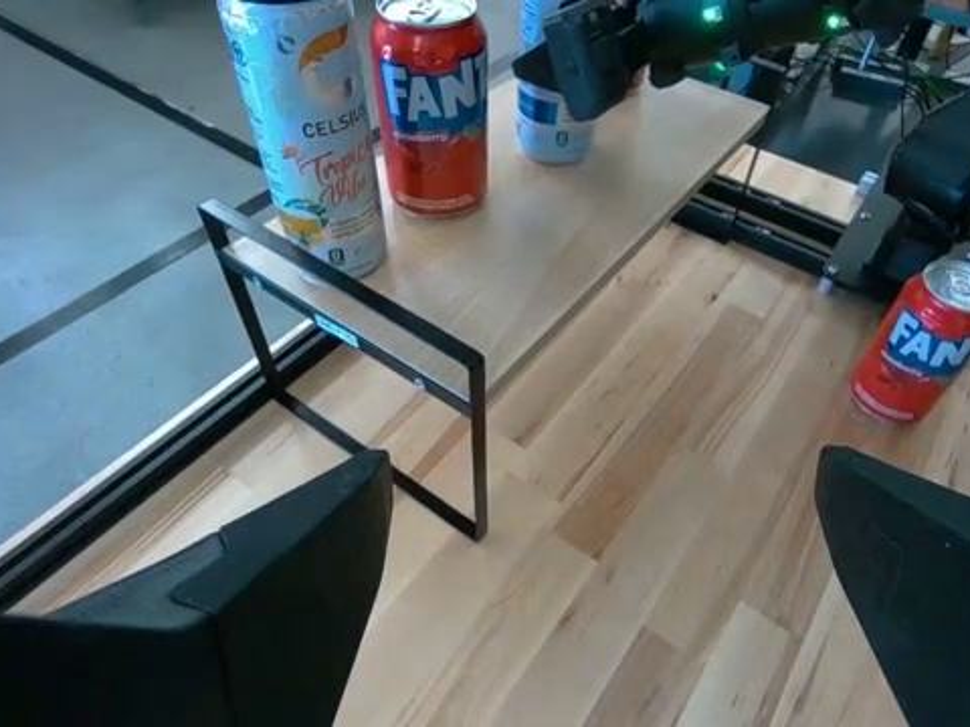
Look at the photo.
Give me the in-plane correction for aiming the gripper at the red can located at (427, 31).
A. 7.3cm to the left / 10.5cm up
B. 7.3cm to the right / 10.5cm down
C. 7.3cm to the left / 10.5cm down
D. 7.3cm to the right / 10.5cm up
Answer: A
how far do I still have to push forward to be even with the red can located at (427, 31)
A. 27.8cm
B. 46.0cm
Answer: A
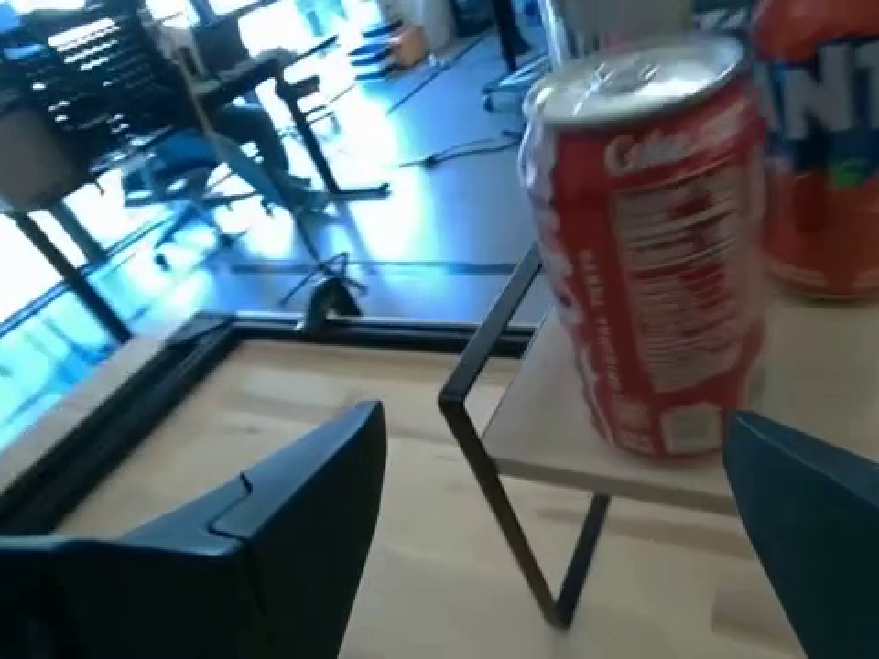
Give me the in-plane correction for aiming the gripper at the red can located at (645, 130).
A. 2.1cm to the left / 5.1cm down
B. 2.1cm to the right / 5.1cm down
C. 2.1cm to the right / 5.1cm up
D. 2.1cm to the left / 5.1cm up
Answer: C
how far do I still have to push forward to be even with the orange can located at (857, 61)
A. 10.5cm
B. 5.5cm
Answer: A
